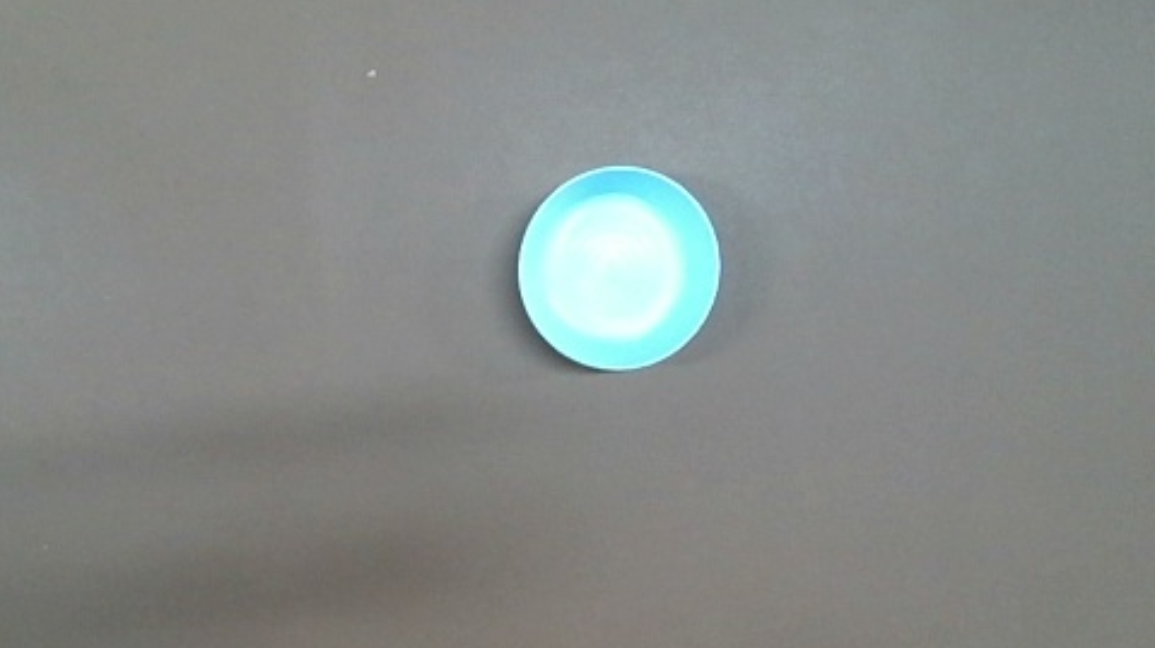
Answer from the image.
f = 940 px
The depth at the blue bowl seen at (620, 268) is 59.2 cm.
Measured across, the blue bowl seen at (620, 268) comes to 12.4 cm.
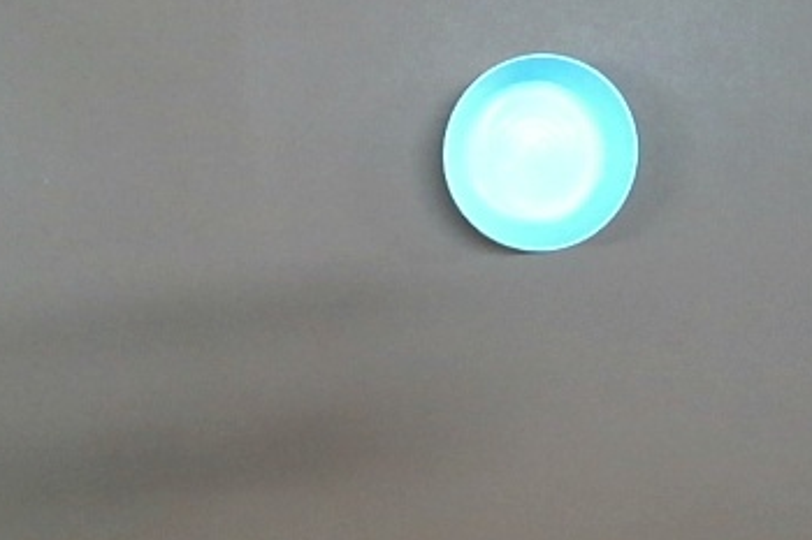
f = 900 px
The depth at the blue bowl seen at (539, 154) is 59.0 cm.
